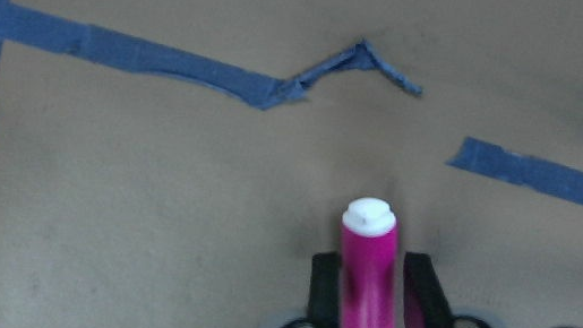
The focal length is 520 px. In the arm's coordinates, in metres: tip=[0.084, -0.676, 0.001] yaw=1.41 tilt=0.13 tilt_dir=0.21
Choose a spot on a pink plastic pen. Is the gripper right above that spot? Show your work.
Pink plastic pen: at (370, 325)
Spot straight below the gripper: (372, 291)
Error right in the picture ≈ -0.003 m
Error up in the picture ≈ -0.001 m
Picture right, in the arm's axes = (cos(yaw), sin(yaw)) = (cos(1.41), sin(1.41)) = (0.160, 0.987)
Picture up, in the arm's axes = (-sin(yaw), cos(yaw)) = (-0.987, 0.160)
Move = error right * picture right + error up * picture up = -0.003 * (0.160, 0.987) + (-0.001) * (-0.987, 0.160) = (0.001, -0.003) m
Goal = tip + move = (0.084, -0.676) + (0.001, -0.003) = (0.085, -0.679) m
Length of the move = sqrt(0.001^2 + (-0.003)^2) = 0.003 m
Lined up (within 0.02 m)? 0.003 < 0.02, so yes
